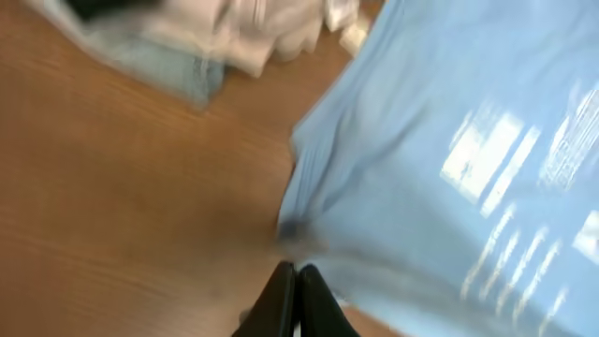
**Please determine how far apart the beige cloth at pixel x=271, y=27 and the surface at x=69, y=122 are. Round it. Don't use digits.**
twenty-one centimetres

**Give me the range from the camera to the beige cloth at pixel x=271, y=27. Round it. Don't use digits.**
twenty-three centimetres

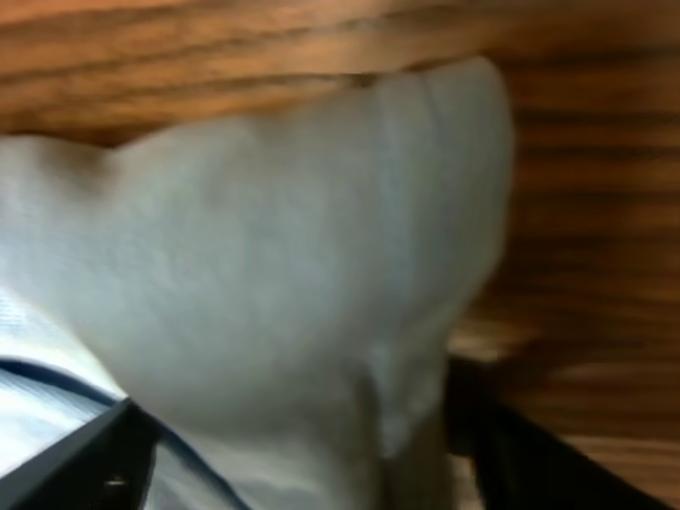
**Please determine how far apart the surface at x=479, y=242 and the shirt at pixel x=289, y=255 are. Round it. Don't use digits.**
three centimetres

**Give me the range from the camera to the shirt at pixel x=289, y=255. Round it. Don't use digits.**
seven centimetres

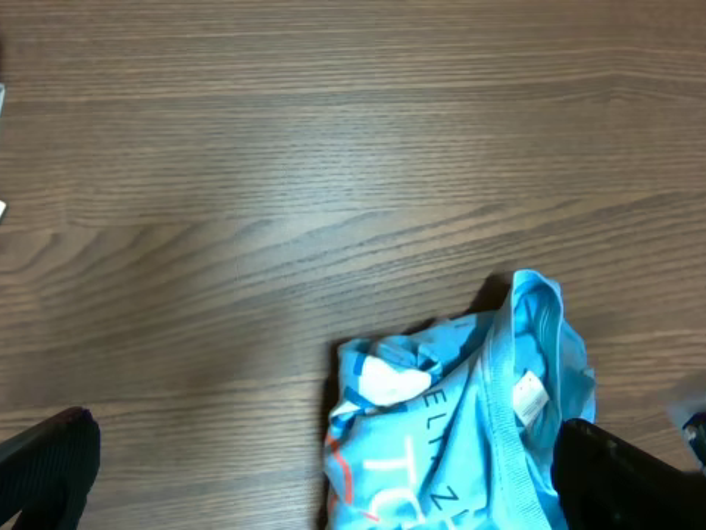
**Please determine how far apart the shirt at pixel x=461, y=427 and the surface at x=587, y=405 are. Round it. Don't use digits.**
ten centimetres

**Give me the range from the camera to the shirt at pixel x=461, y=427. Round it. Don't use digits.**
thirty-three centimetres

